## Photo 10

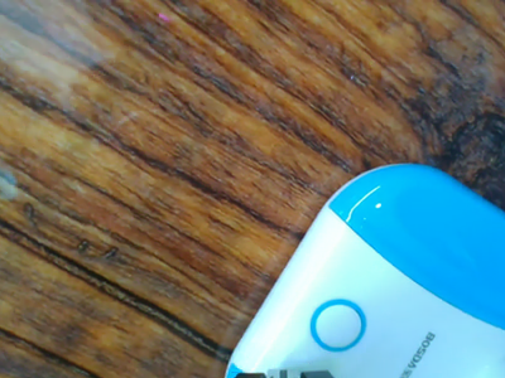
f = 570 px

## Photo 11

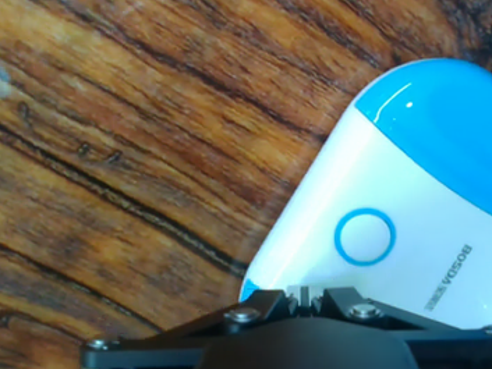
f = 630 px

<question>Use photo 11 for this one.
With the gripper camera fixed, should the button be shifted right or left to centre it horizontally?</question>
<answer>left</answer>
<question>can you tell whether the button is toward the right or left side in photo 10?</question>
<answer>right</answer>
